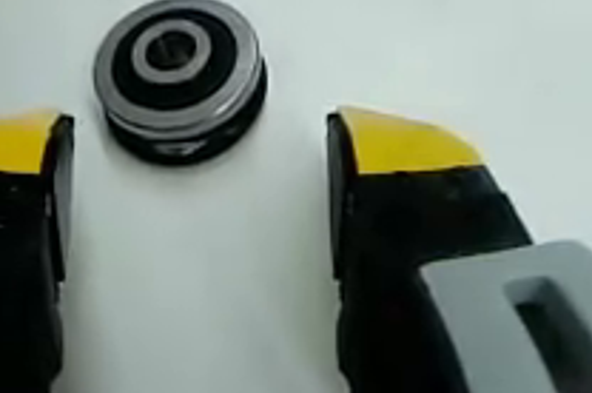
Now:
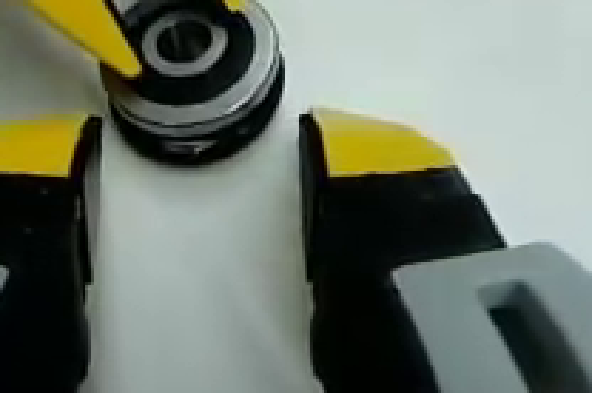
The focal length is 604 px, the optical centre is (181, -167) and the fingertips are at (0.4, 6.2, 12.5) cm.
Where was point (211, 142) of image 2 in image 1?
[199, 143]
